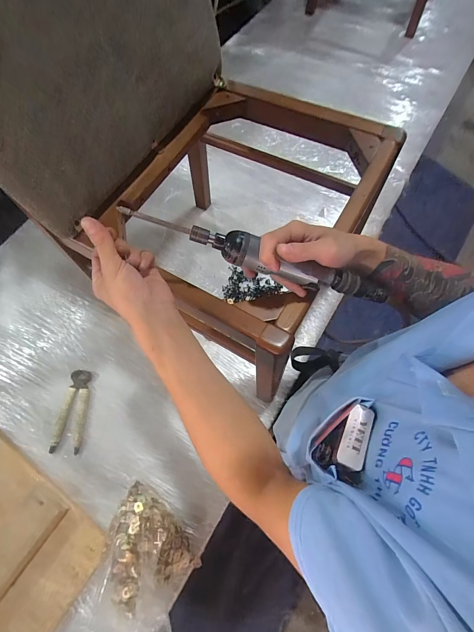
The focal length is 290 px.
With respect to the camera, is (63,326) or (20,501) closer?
(20,501)

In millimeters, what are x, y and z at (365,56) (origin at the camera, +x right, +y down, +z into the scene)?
(521, -1051, 1188)

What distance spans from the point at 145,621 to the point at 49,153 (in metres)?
0.826

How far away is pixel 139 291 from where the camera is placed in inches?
12.38

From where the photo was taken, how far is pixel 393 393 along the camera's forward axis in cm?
25.8

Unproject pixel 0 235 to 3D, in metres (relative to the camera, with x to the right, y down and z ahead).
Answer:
(-1.004, -0.341, 1.249)

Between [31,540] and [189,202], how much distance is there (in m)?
0.975

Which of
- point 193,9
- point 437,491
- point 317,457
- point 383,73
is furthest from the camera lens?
point 383,73

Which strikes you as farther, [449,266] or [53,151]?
[449,266]

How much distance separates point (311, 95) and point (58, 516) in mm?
1642

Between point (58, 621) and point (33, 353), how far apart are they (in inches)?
23.05

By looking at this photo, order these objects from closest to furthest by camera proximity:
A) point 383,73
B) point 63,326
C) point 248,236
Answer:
1. point 248,236
2. point 63,326
3. point 383,73

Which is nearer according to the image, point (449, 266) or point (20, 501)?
point (449, 266)

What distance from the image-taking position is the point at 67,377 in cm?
77.5

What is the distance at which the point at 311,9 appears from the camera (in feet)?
4.234

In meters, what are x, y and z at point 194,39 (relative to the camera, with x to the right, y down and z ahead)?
(-0.065, -0.421, 0.447)

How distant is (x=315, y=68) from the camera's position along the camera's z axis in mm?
1194

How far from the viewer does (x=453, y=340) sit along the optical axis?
0.229 m

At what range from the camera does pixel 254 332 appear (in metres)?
0.367

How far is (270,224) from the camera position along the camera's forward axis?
3.169 ft

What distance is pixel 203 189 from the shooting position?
0.874 metres

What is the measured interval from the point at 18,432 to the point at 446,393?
2.936 ft

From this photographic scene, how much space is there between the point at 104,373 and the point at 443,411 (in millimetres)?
765
